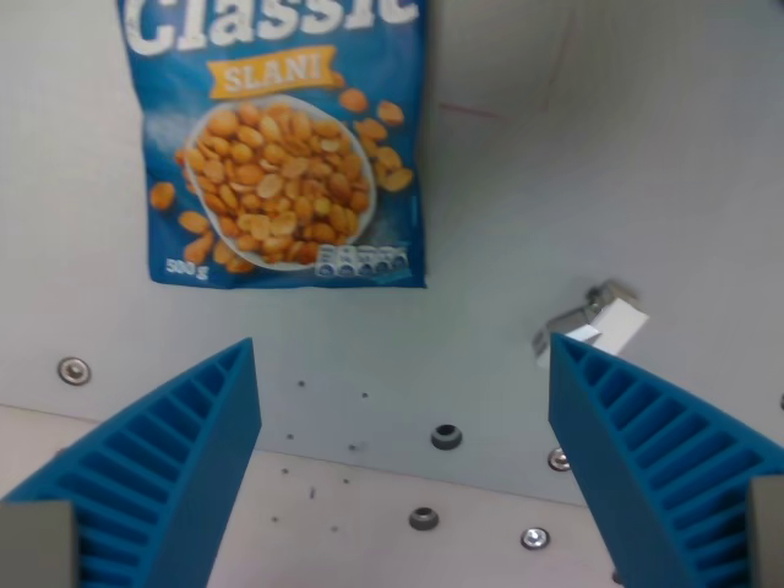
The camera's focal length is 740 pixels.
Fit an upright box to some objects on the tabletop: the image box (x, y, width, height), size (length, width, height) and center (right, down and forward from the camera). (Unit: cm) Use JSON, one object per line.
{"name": "small metal bracket", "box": [532, 281, 116, 87], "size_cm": [5.9, 2.7, 2.3], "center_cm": [10.1, 1.9, 38.7]}

